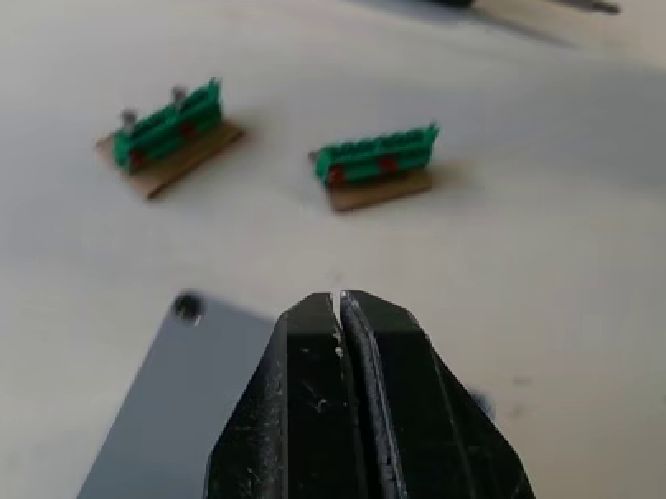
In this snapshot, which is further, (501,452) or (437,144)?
(437,144)

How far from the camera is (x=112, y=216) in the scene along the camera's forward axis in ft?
0.724

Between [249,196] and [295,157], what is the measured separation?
0.092ft

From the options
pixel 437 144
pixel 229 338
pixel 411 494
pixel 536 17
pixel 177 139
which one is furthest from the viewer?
pixel 536 17

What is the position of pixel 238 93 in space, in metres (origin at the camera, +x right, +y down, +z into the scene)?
(-0.040, -0.065, 0.268)

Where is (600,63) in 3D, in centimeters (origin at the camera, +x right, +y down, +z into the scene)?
(13.3, -9.3, 33.7)

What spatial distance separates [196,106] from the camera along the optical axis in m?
0.239

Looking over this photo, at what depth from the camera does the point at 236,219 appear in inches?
9.14

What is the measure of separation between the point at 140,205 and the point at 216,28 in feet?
0.346

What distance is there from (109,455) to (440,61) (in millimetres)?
246

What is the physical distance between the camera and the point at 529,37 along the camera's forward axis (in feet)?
1.108

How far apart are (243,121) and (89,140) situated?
6.1cm

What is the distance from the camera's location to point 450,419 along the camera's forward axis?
0.222ft

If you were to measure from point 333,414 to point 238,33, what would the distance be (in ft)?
0.836

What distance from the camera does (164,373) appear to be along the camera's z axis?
0.138 metres

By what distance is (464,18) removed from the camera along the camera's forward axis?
0.336m

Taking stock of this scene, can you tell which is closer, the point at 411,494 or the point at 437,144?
the point at 411,494

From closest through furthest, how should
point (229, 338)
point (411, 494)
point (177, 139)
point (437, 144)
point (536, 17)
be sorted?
point (411, 494)
point (229, 338)
point (177, 139)
point (437, 144)
point (536, 17)

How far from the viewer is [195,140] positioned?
24.5cm

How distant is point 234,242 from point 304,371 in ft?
0.524

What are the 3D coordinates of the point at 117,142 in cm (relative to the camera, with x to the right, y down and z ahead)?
(-7.6, -3.8, 22.3)

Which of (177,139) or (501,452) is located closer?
(501,452)

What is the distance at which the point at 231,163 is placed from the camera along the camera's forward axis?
247 millimetres
